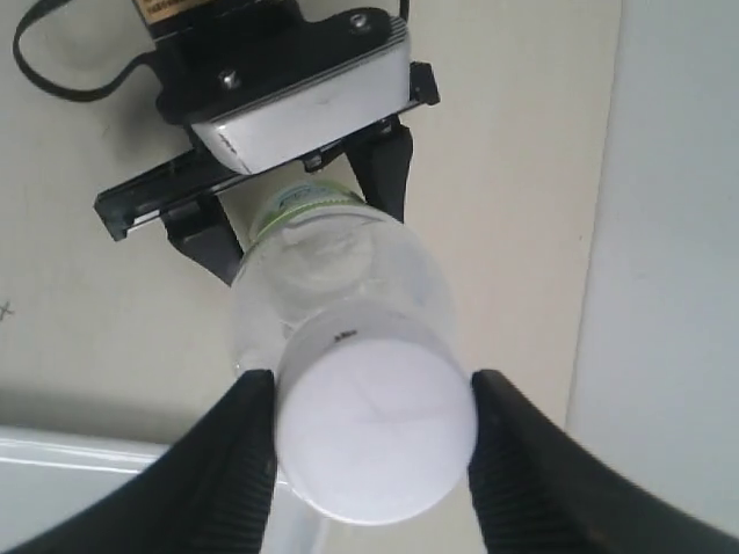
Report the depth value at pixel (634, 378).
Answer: 39.1 cm.
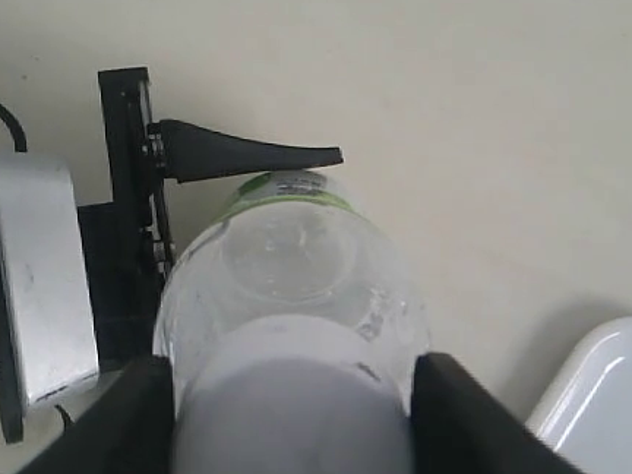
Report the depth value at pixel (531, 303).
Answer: 32.3 cm.
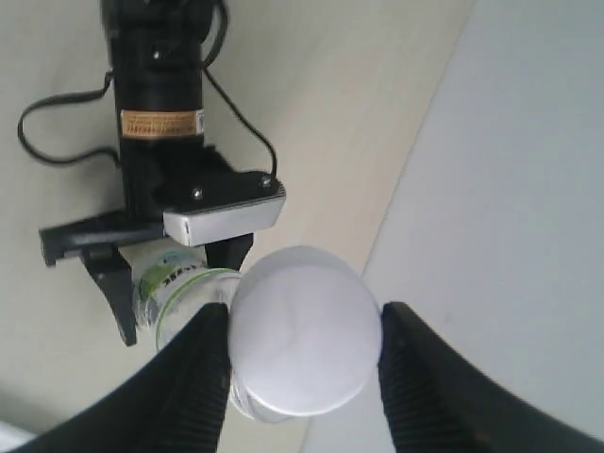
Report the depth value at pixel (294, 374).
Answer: 8.3 cm.
